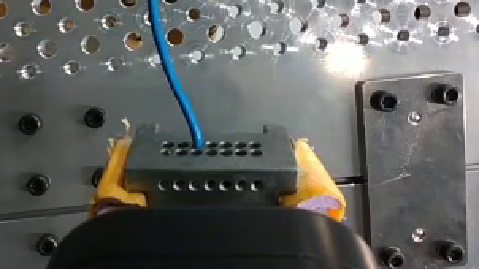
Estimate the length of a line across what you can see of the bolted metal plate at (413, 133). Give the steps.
Physical size: about 4.8 cm
Edges: (367, 170), (463, 170)
Apparent size = 463 - 367 = 96 px
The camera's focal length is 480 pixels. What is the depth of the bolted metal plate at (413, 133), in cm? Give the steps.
Distance from the camera = focal length * physical size / apparent size = 480 * 4.8 / 96 = 24.0 cm
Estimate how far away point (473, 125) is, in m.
0.24
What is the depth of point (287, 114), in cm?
23.6
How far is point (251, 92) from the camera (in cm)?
23.4
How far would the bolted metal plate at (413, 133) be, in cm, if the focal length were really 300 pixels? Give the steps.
Distance from the camera = focal length * physical size / apparent size = 300 * 4.8 / 96 = 15.0 cm
